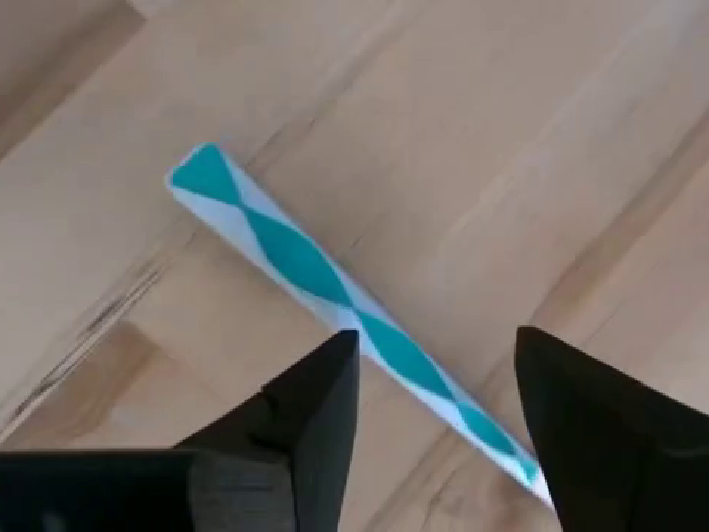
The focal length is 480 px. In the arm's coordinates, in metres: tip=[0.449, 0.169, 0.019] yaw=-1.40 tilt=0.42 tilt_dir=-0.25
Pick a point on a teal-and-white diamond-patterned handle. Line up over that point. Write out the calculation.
Teal-and-white diamond-patterned handle: pixel (343, 302)
Spot straight below the gripper: (422, 337)
Error right in the image ≈ -0.021 m
Error up in the image ≈ 0.010 m
Image right, in the arm's axes = (cos(yaw), sin(yaw)) = (cos(-1.40), sin(-1.40)) = (0.170, -0.985)
Image up, in the arm's axes = (-sin(yaw), cos(yaw)) = (0.985, 0.170)
Move = error right * image right + error up * image up = -0.021 * (0.170, -0.985) + 0.010 * (0.985, 0.170) = (0.006, 0.022) m
New position = tip + move = (0.449, 0.169) + (0.006, 0.022) = (0.455, 0.191) m
Length of the move = sqrt(0.006^2 + 0.022^2) = 0.023 m
Already lined up (within 0.02 m)? 0.023 >= 0.02, so no
